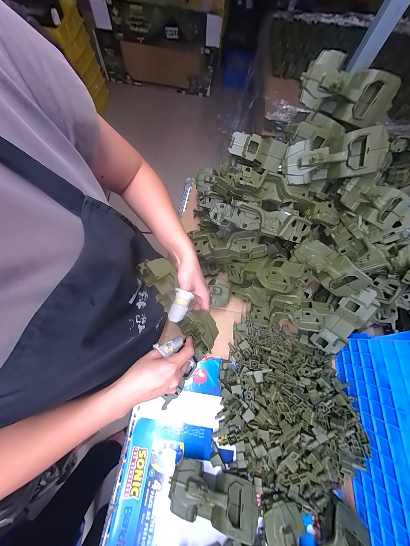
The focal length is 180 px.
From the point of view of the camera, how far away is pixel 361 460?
0.372 meters

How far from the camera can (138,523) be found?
0.375m

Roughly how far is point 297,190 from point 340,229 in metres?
0.122

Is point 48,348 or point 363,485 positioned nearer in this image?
point 48,348

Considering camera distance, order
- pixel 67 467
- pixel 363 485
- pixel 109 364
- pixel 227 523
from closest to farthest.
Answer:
pixel 109 364 < pixel 227 523 < pixel 363 485 < pixel 67 467

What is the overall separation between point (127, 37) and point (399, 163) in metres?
2.628

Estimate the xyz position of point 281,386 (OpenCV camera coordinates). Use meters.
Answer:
(0.169, 0.252, 0.392)

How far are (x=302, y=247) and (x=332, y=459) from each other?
0.458 meters

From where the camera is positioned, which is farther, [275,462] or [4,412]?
[275,462]

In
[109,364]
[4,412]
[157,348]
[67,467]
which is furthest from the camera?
[67,467]

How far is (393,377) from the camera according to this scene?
336mm

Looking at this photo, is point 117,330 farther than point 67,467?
No

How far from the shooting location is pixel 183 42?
5.557 ft

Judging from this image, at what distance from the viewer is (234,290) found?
19.05 inches

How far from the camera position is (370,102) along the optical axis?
0.367 m

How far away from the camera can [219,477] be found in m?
0.387

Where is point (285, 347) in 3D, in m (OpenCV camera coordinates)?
(0.214, 0.199, 0.473)

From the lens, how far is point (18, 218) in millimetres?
138

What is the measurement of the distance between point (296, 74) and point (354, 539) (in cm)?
196.2

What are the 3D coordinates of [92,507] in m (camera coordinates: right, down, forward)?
(-0.562, 1.173, 0.885)

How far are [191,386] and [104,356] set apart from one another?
1.049ft

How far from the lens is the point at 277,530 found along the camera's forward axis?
33.7 cm

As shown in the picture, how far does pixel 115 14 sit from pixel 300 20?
1.597 meters
